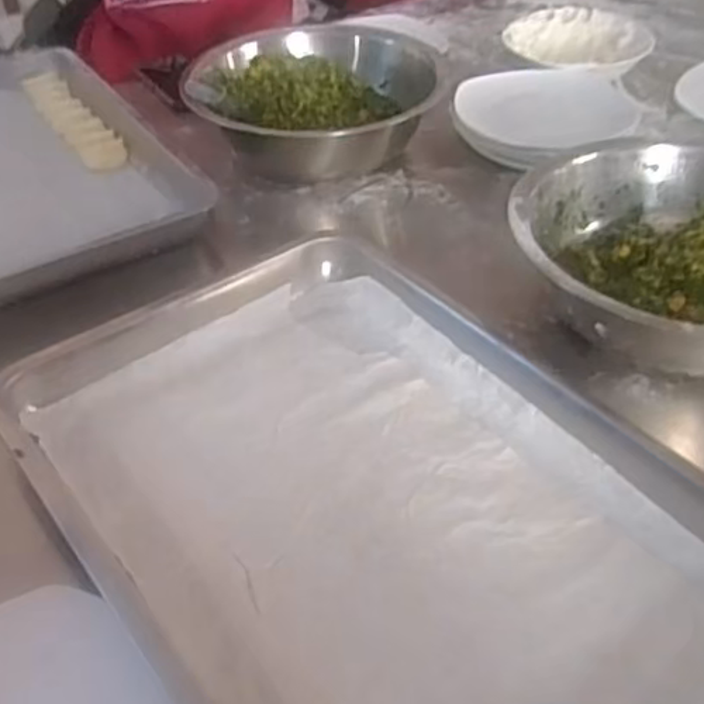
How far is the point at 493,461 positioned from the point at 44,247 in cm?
49.7

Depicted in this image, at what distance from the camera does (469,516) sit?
21.29 inches

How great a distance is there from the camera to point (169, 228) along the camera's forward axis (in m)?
0.768

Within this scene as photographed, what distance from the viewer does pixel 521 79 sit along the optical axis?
97.4cm

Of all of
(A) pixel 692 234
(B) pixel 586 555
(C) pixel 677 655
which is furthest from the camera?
(A) pixel 692 234

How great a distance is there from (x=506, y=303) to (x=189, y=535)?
1.188 feet

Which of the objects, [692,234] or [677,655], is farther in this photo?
[692,234]

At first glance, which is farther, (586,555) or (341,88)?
(341,88)

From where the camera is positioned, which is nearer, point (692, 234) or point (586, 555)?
point (586, 555)

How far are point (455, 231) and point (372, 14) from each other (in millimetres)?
597

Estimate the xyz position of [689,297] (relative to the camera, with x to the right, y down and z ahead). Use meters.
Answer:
(0.259, -0.039, 0.657)

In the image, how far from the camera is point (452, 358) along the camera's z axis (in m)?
0.641

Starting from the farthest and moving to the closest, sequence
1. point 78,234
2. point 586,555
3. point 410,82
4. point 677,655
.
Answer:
point 410,82 → point 78,234 → point 586,555 → point 677,655

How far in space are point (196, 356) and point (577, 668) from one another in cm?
37.1

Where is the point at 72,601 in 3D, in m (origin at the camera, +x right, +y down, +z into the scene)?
(-0.176, 0.158, 0.480)

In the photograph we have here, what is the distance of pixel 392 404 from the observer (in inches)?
24.30

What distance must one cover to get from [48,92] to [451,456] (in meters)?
0.758

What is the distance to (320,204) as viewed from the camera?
864 millimetres

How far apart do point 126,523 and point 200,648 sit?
0.113 meters

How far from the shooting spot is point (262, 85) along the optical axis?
97.8 centimetres

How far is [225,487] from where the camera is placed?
22.04 inches

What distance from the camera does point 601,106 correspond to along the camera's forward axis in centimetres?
93.8

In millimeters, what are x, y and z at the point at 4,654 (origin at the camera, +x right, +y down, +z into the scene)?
(-210, 183, 455)
